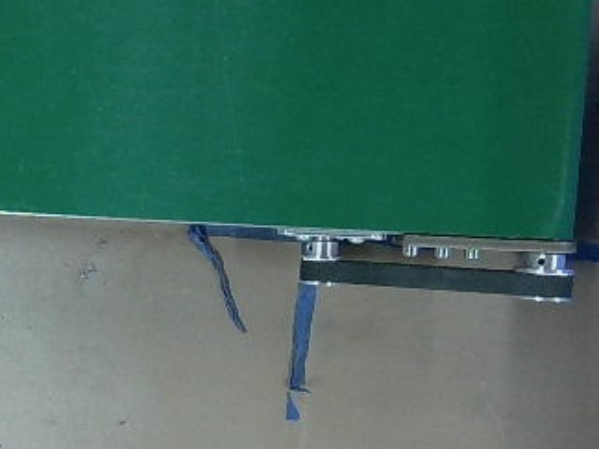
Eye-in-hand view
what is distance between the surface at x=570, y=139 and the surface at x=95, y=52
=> 215 mm.
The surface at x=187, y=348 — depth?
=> 457 mm.
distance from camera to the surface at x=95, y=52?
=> 382 mm.
